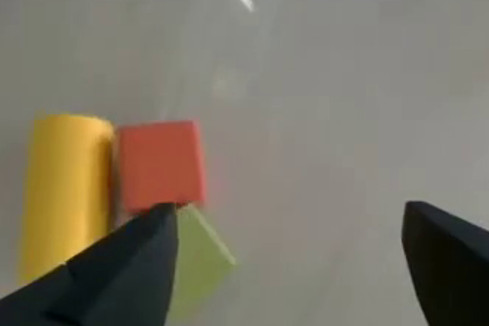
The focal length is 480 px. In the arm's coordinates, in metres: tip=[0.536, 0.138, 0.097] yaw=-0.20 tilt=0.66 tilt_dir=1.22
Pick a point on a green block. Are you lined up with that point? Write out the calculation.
Green block: pixel (202, 254)
Where the gripper would land, going straight down: (259, 253)
Gap right in the picture ≈ -0.023 m
Gap up in the picture ≈ -0.003 m
Picture right, in the arm's axes = (cos(yaw), sin(yaw)) = (cos(-0.20), sin(-0.20)) = (0.980, -0.199)
Picture up, in the arm's axes = (-sin(yaw), cos(yaw)) = (0.199, 0.980)
Move = gap right × picture right + gap up × picture up = -0.023 × (0.980, -0.199) + (-0.003) × (0.199, 0.980) = (-0.023, 0.002) m
Goal = tip + move = (0.536, 0.138) + (-0.023, 0.002) = (0.513, 0.140) m
Length of the move = √((-0.023)² + 0.002²) = 0.023 m
Lined up (within 0.02 m)? 0.023 ≥ 0.02, so no
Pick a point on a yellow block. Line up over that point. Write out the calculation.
Yellow block: pixel (67, 197)
Where the gripper would land, going straight down: (259, 253)
Gap right in the picture ≈ -0.068 m
Gap up in the picture ≈ 0.016 m
Picture right, in the arm's axes = (cos(yaw), sin(yaw)) = (cos(-0.20), sin(-0.20)) = (0.980, -0.199)
Picture up, in the arm's axes = (-sin(yaw), cos(yaw)) = (0.199, 0.980)
Move = gap right × picture right + gap up × picture up = -0.068 × (0.980, -0.199) + 0.016 × (0.199, 0.980) = (-0.063, 0.029) m
Goal = tip + move = (0.536, 0.138) + (-0.063, 0.029) = (0.473, 0.167) m
Length of the move = √((-0.063)² + 0.029²) = 0.069 m
Lined up already (within 0.02 m)? 0.069 ≥ 0.02, so no
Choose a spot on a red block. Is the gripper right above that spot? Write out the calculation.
Red block: pixel (159, 163)
Where the gripper would land, going straight down: (259, 253)
Gap right in the picture ≈ -0.038 m
Gap up in the picture ≈ 0.027 m
Picture right, in the arm's axes = (cos(yaw), sin(yaw)) = (cos(-0.20), sin(-0.20)) = (0.980, -0.199)
Picture up, in the arm's axes = (-sin(yaw), cos(yaw)) = (0.199, 0.980)
Move = gap right × picture right + gap up × picture up = -0.038 × (0.980, -0.199) + 0.027 × (0.199, 0.980) = (-0.032, 0.034) m
Goal = tip + move = (0.536, 0.138) + (-0.032, 0.034) = (0.504, 0.172) m
Length of the move = √((-0.032)² + 0.034²) = 0.047 m
Lined up (within 0.02 m)? 0.047 ≥ 0.02, so no
